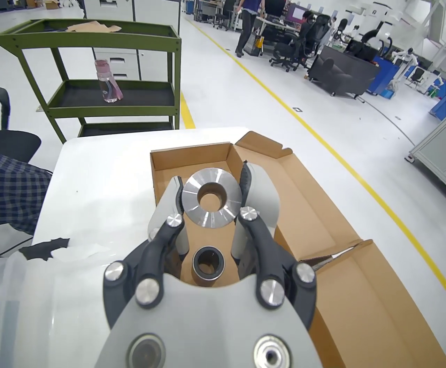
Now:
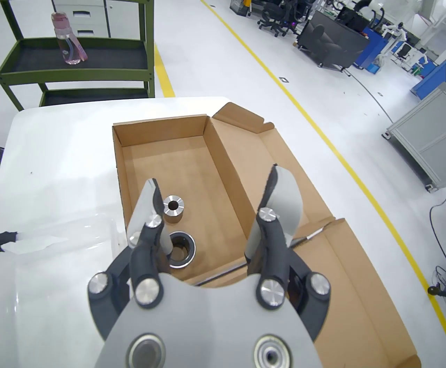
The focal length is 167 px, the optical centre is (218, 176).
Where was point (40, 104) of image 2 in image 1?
[79, 135]
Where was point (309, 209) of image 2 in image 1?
[335, 232]
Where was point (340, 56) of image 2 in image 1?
[352, 85]
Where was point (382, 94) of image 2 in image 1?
[400, 117]
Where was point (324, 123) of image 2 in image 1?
[342, 148]
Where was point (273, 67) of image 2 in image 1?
[286, 99]
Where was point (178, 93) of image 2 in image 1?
[198, 125]
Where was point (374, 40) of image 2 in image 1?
[384, 67]
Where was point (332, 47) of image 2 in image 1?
[343, 77]
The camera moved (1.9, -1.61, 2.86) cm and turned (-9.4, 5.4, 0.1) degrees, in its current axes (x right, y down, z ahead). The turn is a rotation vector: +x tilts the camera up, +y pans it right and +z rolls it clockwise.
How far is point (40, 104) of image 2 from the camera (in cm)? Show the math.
Match in image 1: (79, 135)
Lens distortion: too large to triangulate
Depth by eye: about 87.4 cm
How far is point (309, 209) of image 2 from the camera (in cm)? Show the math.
Match in image 1: (335, 232)
Lens distortion: too large to triangulate
Depth by eye: about 42.4 cm
